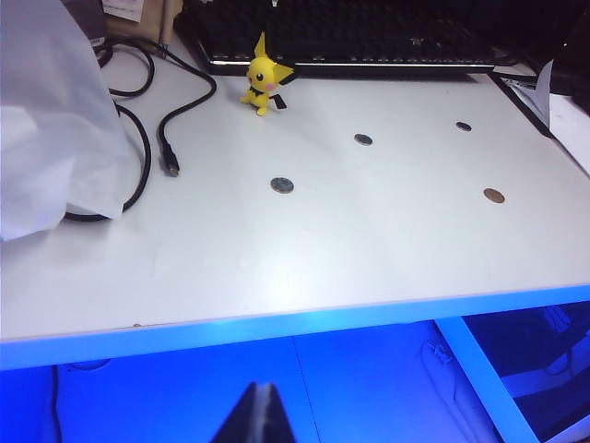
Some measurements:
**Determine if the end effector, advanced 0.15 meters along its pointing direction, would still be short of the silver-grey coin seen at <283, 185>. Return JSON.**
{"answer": true}

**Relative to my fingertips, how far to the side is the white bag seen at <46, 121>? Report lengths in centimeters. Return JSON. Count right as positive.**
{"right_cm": -16.2}

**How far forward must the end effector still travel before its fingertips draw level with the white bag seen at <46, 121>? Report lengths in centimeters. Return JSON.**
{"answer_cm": 21.0}

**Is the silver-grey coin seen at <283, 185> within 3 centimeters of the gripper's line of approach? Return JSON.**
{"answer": false}

